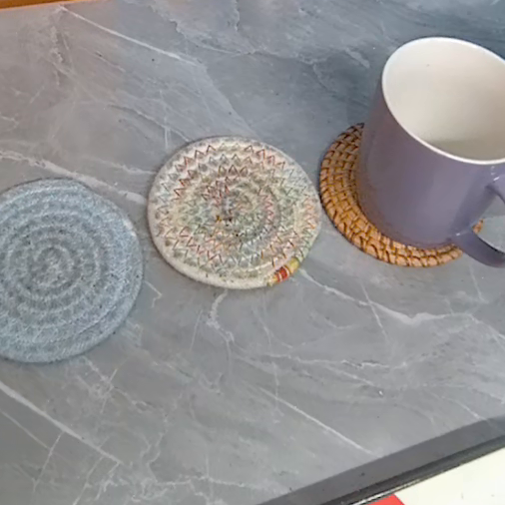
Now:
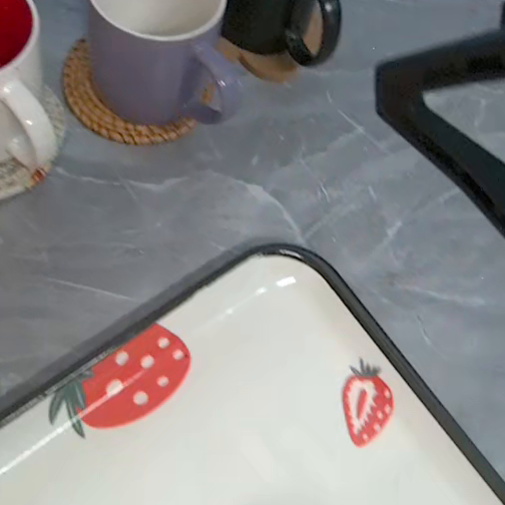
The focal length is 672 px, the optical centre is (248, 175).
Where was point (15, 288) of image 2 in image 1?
[238, 397]
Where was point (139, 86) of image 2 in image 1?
[409, 200]
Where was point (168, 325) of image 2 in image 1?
[406, 500]
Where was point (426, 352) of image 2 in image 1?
out of view
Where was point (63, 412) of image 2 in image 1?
out of view
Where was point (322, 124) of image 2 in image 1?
out of view
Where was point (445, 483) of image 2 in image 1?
out of view
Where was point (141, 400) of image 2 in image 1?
out of view
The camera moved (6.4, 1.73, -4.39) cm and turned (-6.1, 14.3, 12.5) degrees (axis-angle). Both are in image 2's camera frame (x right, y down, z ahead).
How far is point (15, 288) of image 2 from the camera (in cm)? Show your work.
Match in image 1: (238, 397)
Lens distortion: small, but non-square pixels can throw off triangulation
Estimated depth ~ 39.4 cm
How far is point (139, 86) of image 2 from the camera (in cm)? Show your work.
Match in image 1: (409, 200)
Lens distortion: small, but non-square pixels can throw off triangulation
Estimated depth ~ 42.6 cm
